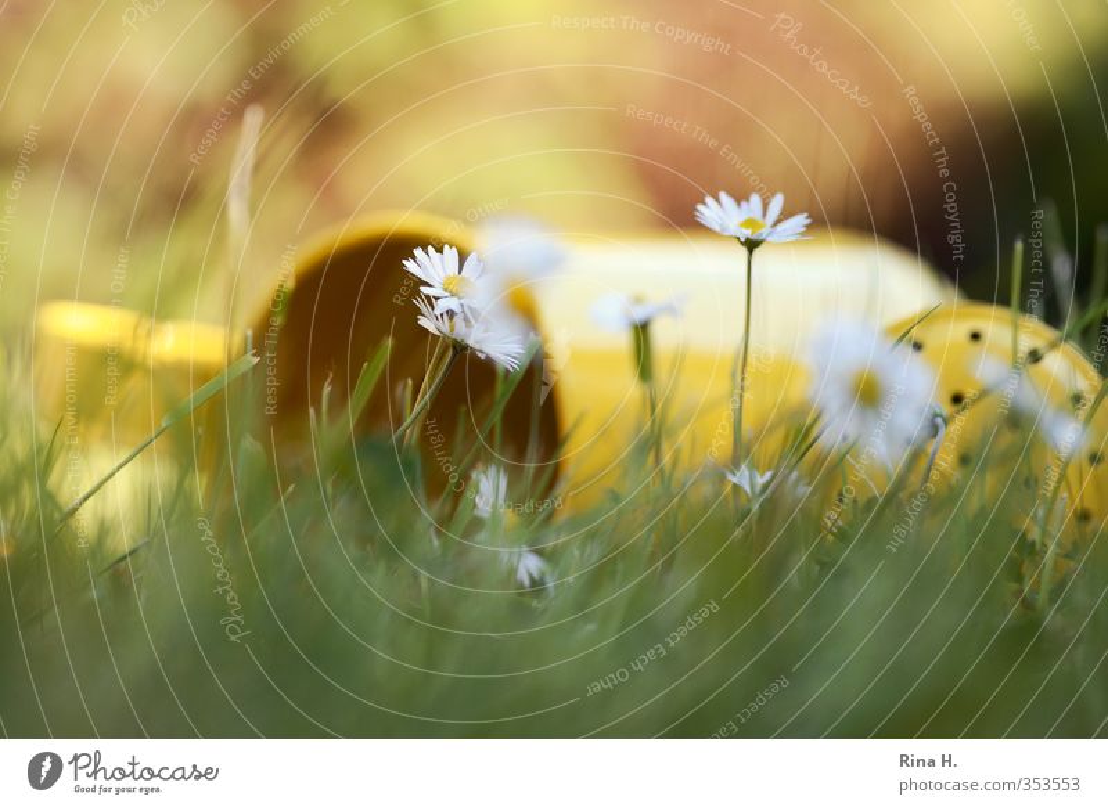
depth of the flower stem @ (743,368) (centimetres):
32
